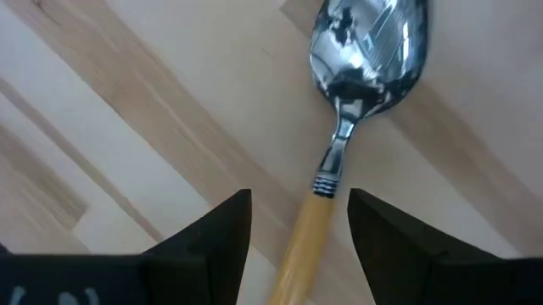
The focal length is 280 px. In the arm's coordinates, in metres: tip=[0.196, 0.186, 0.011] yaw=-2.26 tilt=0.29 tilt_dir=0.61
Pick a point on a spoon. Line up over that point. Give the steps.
Spoon: pixel (356, 76)
Going straight down, the gripper lands at: (308, 183)
Gap right in the image ≈ 0.018 m
Gap up in the image ≈ 0.047 m
Image right, in the arm's axes = (cos(yaw), sin(yaw)) = (cos(-2.26), sin(-2.26)) = (-0.636, -0.772)
Image up, in the arm's axes = (-sin(yaw), cos(yaw)) = (0.772, -0.636)
Move = gap right × image right + gap up × image up = 0.018 × (-0.636, -0.772) + 0.047 × (0.772, -0.636) = (0.025, -0.044) m
Goal = tip + move = (0.196, 0.186) + (0.025, -0.044) = (0.221, 0.142) m
Length of the move = √(0.025² + (-0.044)²) = 0.051 m
Already lined up (within 0.02 m)? 0.051 ≥ 0.02, so no
